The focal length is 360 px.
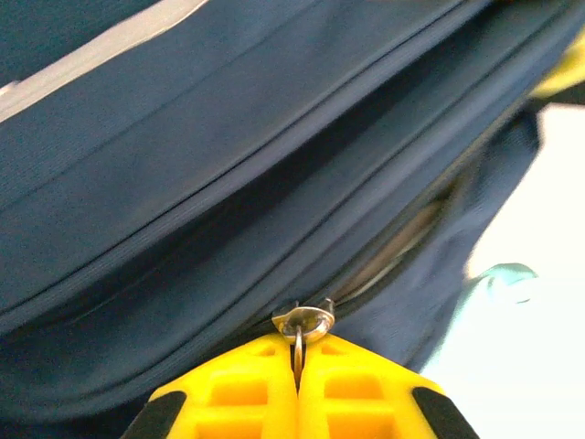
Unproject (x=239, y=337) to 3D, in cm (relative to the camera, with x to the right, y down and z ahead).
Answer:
(-1.3, 2.9, 8.8)

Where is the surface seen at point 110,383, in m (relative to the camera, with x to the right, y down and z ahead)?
(-0.043, 0.039, 0.084)

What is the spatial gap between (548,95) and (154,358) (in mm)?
125

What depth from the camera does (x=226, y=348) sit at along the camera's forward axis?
0.286 feet

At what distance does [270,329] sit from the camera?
8.9cm

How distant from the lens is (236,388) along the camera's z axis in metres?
0.07

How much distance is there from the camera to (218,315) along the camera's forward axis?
3.34 inches

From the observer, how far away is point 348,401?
0.200 feet

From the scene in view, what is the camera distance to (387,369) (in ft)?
0.23

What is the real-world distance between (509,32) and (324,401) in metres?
0.10

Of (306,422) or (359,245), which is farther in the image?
(359,245)

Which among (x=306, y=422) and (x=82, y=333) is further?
(x=82, y=333)

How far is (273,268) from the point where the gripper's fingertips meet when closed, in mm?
25

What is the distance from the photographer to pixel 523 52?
0.296ft

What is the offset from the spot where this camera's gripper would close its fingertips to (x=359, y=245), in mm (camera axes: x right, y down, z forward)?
(16, -27, 0)

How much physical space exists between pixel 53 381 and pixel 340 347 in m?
0.07

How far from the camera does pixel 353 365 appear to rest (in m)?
0.07

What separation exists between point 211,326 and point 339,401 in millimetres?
36

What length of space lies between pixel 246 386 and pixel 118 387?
0.03 metres

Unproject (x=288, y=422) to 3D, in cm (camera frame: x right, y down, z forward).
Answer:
(-0.1, 3.2, 5.6)

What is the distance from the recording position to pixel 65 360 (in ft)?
0.28

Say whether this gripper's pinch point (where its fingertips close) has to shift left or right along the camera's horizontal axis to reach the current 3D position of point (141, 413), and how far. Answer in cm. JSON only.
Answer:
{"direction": "left", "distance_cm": 2.6}

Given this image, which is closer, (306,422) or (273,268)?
(306,422)
